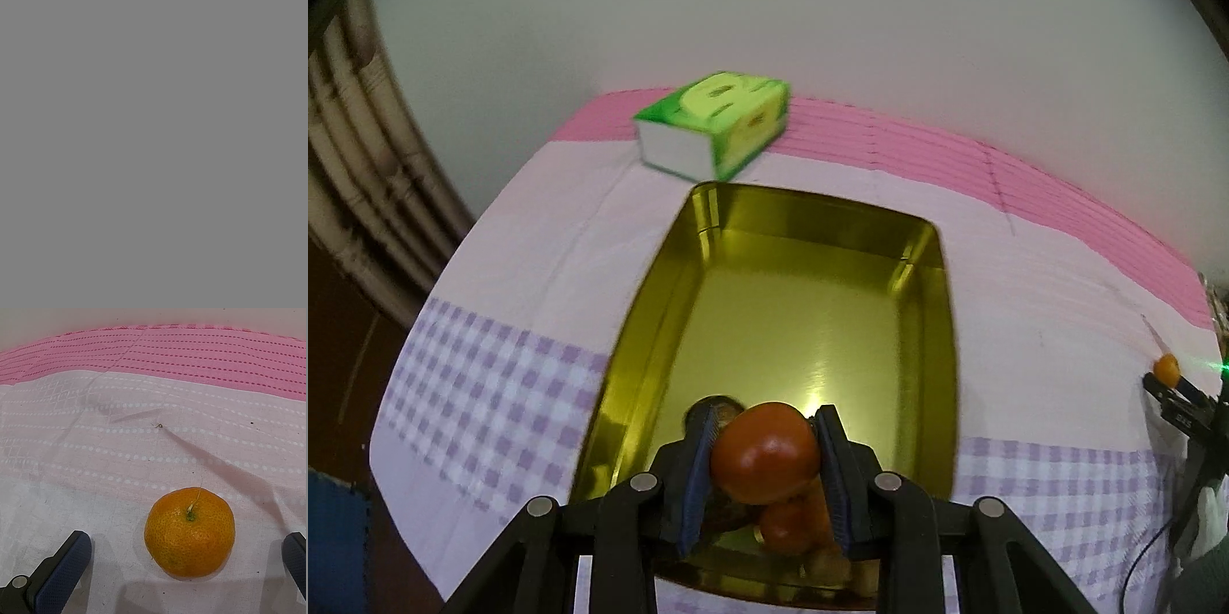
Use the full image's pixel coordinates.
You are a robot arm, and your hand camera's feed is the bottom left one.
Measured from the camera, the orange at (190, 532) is 9.0 cm away.
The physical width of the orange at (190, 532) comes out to 4.1 cm.
